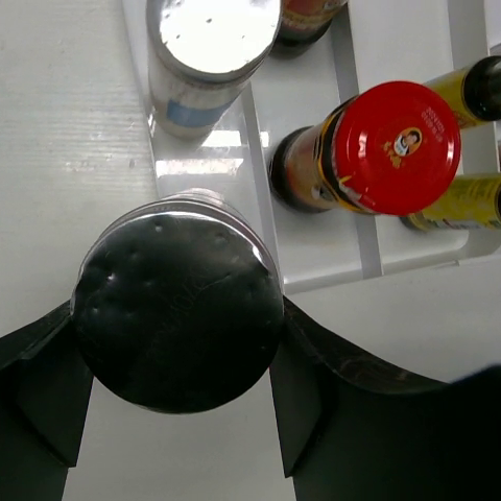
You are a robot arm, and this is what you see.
How far away from the viewer does the white tray @ (378,42) sit? In inches, please. Answer: I'd say 13.0 inches.
Check whether the width of the red lid is under 4 inches. Answer: yes
What's the range from the camera to the red lid? In inches, please. Answer: Maybe 7.8 inches.
